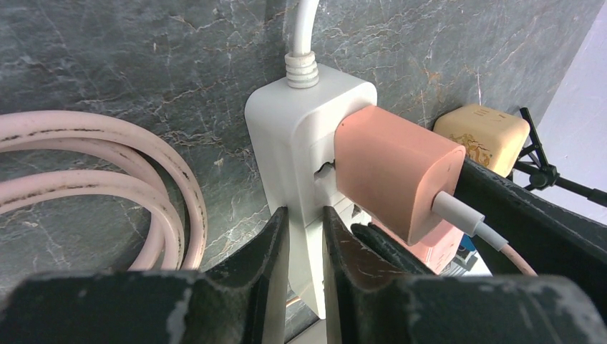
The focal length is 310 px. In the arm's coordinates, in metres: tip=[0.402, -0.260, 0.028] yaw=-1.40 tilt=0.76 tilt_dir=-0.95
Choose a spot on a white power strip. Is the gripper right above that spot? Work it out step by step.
White power strip: at (293, 116)
Going straight down, the gripper lands at: (304, 211)
Offset right in the picture ≈ -0.009 m
Offset up in the picture ≈ 0.053 m
Picture right, in the arm's axes = (cos(yaw), sin(yaw)) = (cos(-1.40), sin(-1.40)) = (0.170, -0.985)
Picture up, in the arm's axes = (-sin(yaw), cos(yaw)) = (0.985, 0.170)
Move = offset right * picture right + offset up * picture up = -0.009 * (0.170, -0.985) + 0.053 * (0.985, 0.170) = (0.051, 0.018) m
Goal = tip + move = (0.402, -0.260) + (0.051, 0.018) = (0.453, -0.242) m
Length of the move = sqrt(0.051^2 + 0.018^2) = 0.054 m
Lined up (within 0.02 m)? 0.054 >= 0.02, so no
